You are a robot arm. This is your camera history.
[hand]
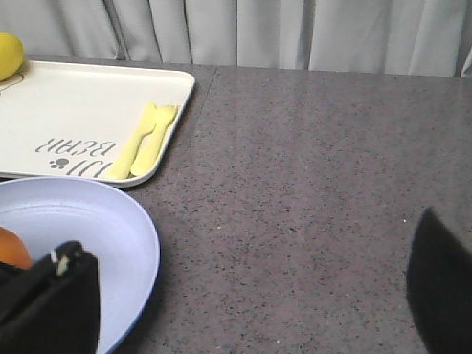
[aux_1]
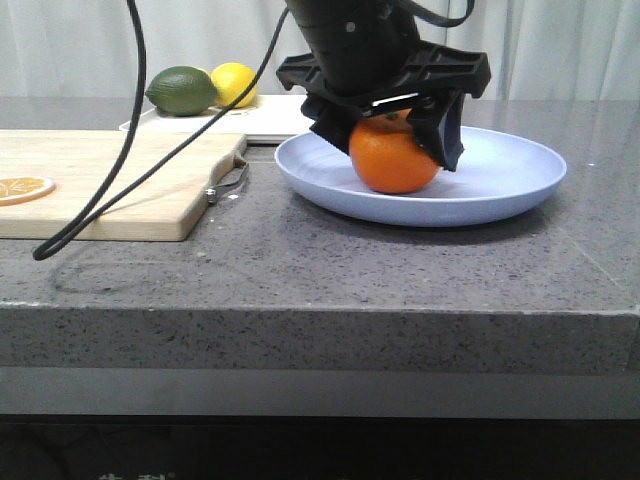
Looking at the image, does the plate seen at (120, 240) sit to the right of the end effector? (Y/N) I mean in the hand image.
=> N
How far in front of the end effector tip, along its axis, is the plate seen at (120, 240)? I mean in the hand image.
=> 25.1 cm along the approach axis.
